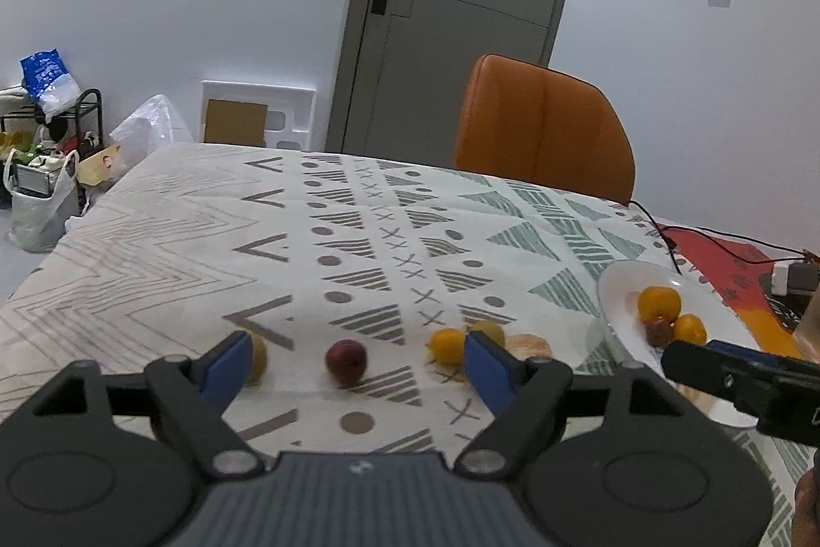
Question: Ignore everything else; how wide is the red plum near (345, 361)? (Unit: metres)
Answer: Maybe 0.02 m.

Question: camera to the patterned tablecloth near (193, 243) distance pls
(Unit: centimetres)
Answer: 32 cm, roughly.

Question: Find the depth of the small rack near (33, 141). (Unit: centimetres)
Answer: Looks like 137 cm.

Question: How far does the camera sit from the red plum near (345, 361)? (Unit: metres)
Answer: I'd say 0.23 m.

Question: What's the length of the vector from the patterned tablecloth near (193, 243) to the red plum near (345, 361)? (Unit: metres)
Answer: 0.17 m or so.

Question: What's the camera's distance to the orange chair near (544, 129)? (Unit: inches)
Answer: About 32 in.

